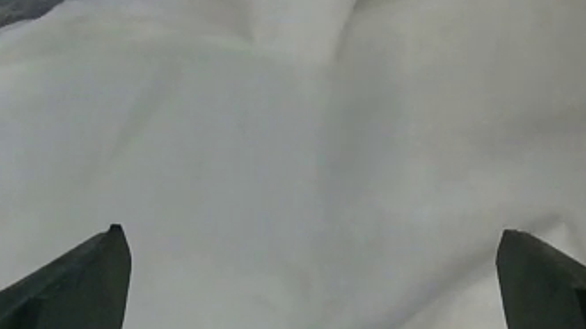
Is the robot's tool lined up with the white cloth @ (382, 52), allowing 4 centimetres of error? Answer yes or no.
No
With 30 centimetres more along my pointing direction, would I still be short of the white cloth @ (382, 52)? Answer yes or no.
No
